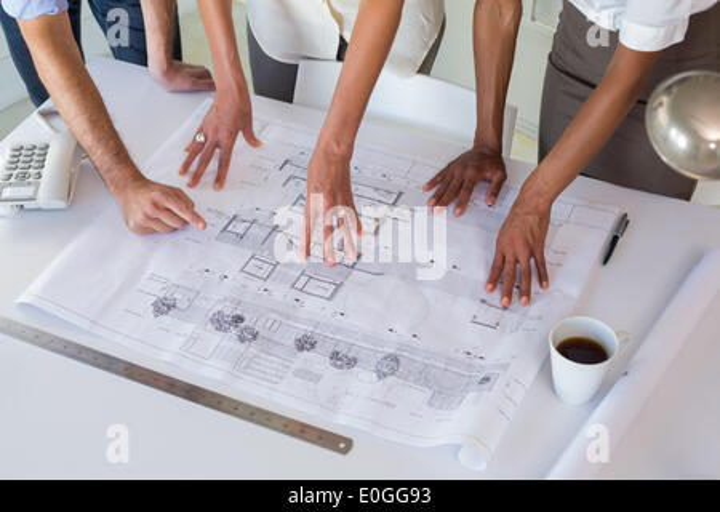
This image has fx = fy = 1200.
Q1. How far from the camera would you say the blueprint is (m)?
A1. Approximately 1.64 m.

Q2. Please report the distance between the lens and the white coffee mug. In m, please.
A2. Approximately 1.48 m.

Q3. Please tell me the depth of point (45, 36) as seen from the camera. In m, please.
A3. Approximately 1.82 m.

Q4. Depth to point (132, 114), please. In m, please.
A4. Approximately 1.99 m.

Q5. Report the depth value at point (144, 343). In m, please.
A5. Approximately 1.61 m.

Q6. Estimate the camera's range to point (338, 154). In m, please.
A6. Approximately 1.81 m.

